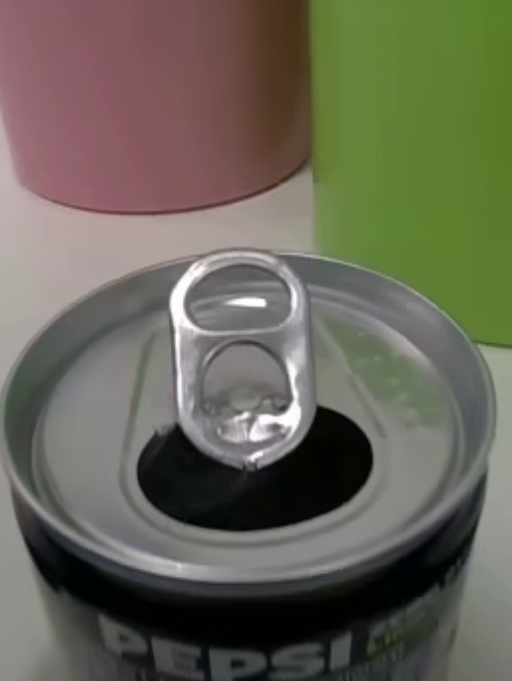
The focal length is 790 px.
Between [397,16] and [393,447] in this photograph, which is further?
[397,16]

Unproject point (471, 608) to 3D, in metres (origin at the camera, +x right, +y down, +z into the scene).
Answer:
(0.048, 0.060, 0.178)

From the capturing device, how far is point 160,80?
0.955 feet

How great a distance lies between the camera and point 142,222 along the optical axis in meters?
0.324

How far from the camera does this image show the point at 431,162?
0.735 ft

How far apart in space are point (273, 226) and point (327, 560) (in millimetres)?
258

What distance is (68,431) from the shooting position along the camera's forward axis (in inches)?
3.24

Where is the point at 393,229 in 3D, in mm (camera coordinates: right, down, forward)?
(43, -35, 245)

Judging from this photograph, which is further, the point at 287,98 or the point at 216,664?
the point at 287,98

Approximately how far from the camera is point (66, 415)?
8.4 centimetres

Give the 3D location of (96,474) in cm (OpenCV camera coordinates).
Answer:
(-1.6, 1.3, 7.7)

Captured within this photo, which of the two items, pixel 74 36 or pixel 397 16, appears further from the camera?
pixel 74 36

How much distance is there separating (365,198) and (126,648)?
0.642 feet

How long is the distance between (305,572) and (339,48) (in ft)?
0.645

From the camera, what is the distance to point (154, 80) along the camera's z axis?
11.45 inches

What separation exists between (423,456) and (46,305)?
0.726 feet

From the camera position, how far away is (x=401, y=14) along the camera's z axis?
0.206 meters

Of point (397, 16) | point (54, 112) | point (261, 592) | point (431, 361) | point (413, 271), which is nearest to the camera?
point (261, 592)

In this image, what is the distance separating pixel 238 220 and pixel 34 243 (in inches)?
3.27

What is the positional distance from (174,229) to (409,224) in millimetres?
113

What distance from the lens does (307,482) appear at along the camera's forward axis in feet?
0.256

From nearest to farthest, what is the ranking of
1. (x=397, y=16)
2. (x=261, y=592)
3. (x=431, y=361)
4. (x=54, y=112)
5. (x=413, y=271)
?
(x=261, y=592)
(x=431, y=361)
(x=397, y=16)
(x=413, y=271)
(x=54, y=112)

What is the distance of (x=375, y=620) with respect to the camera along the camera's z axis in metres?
0.070
